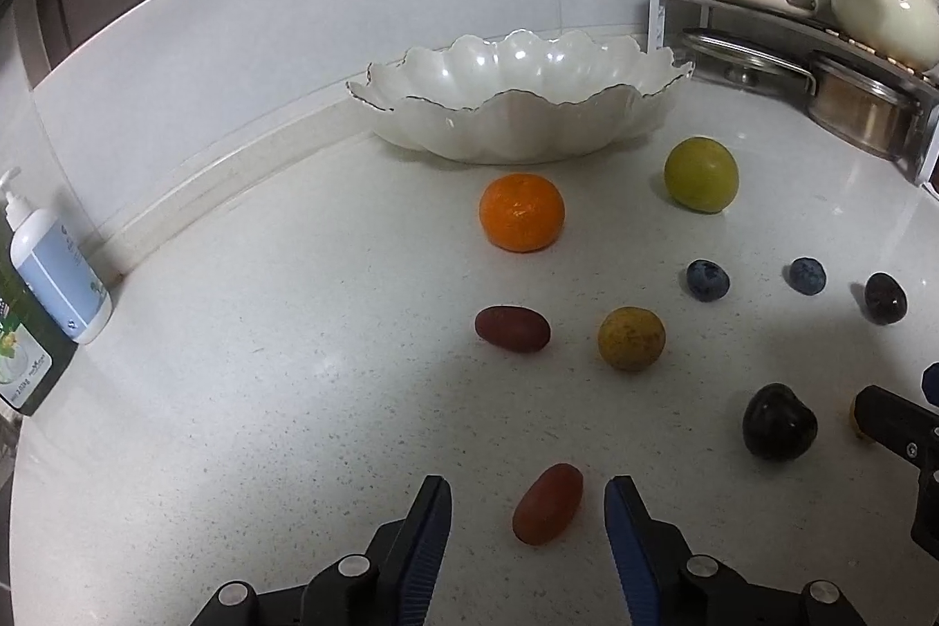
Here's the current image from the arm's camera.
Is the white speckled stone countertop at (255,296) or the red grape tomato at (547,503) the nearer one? red grape tomato
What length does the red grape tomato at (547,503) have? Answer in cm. 3
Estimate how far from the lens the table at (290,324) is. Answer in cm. 21
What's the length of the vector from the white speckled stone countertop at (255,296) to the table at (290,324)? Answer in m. 0.05
